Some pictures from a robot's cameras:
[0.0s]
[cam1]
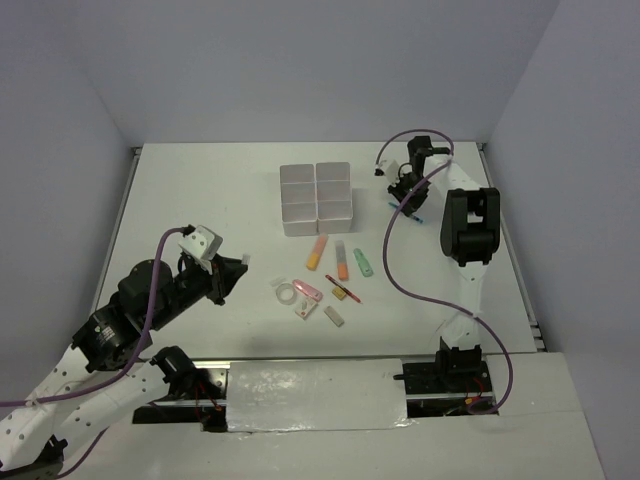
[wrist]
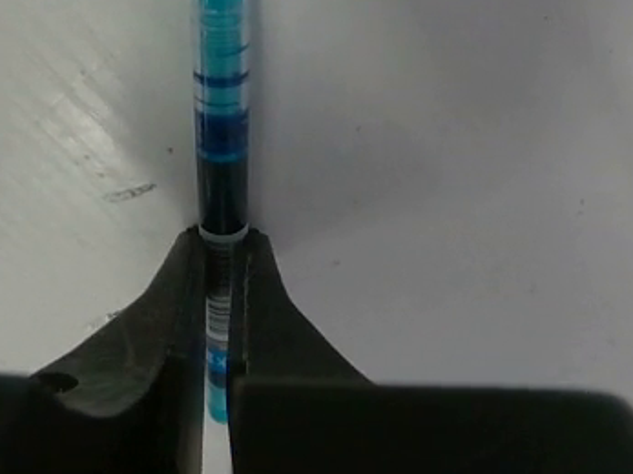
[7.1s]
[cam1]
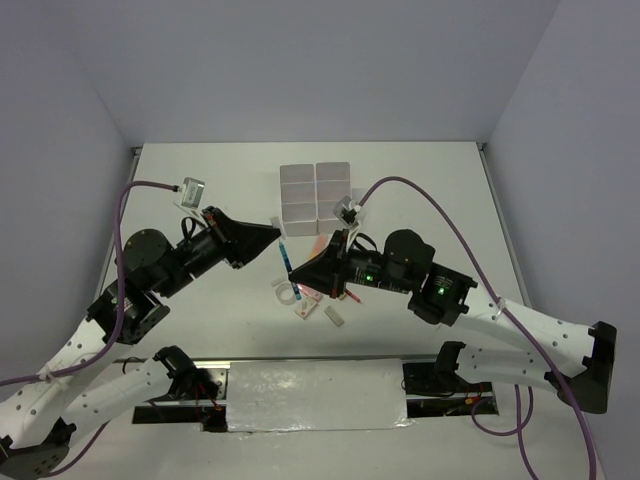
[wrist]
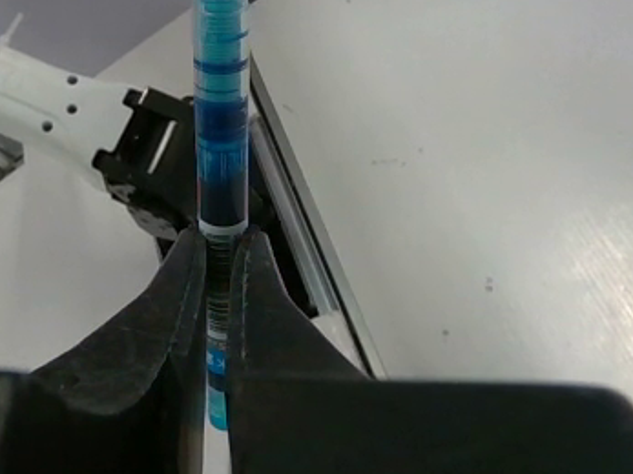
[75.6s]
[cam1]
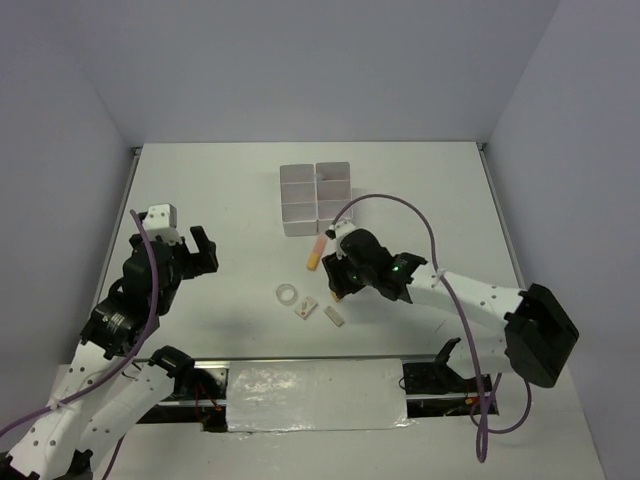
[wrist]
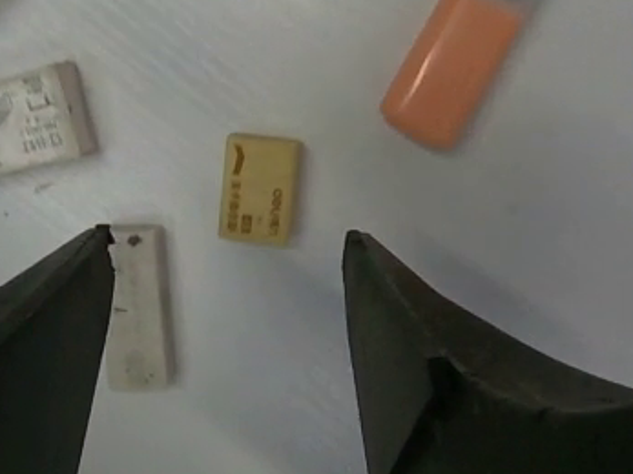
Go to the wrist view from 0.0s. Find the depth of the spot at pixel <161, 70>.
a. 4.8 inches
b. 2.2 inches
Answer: a. 4.8 inches
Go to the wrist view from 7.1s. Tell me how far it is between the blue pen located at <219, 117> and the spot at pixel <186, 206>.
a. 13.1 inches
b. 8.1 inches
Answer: a. 13.1 inches
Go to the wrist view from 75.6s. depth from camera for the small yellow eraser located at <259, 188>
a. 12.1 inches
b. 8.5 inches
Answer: b. 8.5 inches
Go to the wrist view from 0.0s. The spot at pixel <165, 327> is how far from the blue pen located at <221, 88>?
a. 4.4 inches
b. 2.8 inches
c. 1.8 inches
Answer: c. 1.8 inches
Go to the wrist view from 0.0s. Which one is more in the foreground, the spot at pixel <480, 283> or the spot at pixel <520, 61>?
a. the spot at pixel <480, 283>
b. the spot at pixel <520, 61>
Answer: b. the spot at pixel <520, 61>
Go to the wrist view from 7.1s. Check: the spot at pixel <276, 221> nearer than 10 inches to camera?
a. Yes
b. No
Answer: b. No
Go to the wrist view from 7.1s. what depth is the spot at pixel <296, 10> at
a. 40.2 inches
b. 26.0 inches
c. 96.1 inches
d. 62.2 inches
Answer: b. 26.0 inches
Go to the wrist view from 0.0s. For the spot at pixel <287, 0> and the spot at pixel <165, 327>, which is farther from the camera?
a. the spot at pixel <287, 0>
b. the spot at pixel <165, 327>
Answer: a. the spot at pixel <287, 0>
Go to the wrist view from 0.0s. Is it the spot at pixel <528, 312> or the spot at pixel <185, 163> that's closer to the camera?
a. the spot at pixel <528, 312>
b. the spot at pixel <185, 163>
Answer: b. the spot at pixel <185, 163>
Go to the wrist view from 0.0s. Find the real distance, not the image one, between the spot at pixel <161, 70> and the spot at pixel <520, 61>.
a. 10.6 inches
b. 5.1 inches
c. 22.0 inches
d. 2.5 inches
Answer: d. 2.5 inches
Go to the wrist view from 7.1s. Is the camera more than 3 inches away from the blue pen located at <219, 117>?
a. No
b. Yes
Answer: b. Yes
